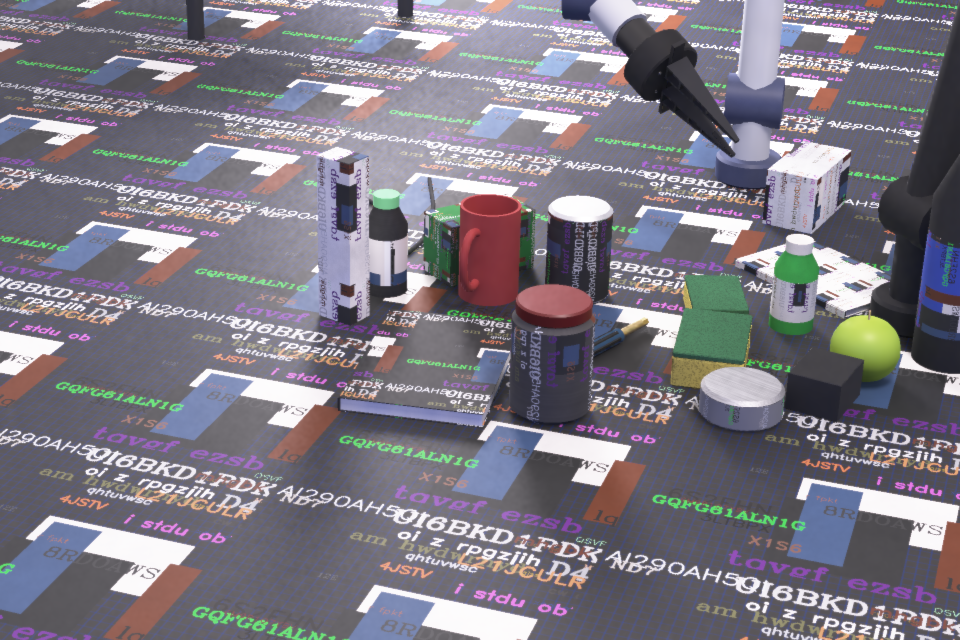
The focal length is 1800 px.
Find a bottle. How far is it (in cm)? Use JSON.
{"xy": [387, 246], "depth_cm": 204.6}
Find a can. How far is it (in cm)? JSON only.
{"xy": [741, 399], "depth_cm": 179.2}
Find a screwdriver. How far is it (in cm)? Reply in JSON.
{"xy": [616, 336], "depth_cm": 196.4}
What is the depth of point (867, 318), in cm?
189.4
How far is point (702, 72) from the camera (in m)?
2.89
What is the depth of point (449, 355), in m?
1.91
